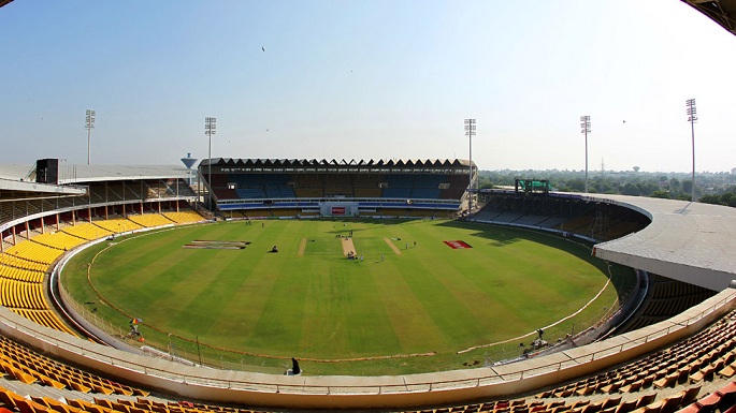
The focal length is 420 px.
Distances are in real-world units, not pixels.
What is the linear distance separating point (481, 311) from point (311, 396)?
17.1 m

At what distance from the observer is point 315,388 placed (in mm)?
10320

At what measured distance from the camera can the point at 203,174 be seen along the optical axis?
3039 inches

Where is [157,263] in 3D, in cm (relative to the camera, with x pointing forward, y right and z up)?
(3656, -1821, -492)

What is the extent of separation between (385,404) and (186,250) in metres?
37.6

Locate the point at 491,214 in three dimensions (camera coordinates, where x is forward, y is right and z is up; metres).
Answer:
(69.62, 20.34, -1.24)

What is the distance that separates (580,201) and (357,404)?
59.5 metres

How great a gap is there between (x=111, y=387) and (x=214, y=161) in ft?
235

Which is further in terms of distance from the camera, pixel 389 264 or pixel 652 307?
pixel 389 264

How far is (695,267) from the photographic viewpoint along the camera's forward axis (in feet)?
63.6

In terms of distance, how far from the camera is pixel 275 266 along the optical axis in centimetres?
3581

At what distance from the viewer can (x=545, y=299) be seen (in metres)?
27.0

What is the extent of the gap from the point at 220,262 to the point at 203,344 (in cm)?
1786

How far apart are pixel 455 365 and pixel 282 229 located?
142 feet

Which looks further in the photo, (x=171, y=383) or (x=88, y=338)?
(x=88, y=338)

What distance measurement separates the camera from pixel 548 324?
899 inches

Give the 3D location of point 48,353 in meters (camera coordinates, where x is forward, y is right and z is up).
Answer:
(12.50, -9.43, -4.35)

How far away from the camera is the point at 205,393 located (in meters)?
10.3

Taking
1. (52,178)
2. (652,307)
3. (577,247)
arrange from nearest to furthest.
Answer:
(652,307)
(52,178)
(577,247)

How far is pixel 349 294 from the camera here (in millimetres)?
28156

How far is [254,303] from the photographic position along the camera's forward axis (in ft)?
86.1

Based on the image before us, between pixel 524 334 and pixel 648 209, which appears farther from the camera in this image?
pixel 648 209

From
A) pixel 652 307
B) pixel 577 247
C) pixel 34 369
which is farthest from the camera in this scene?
pixel 577 247
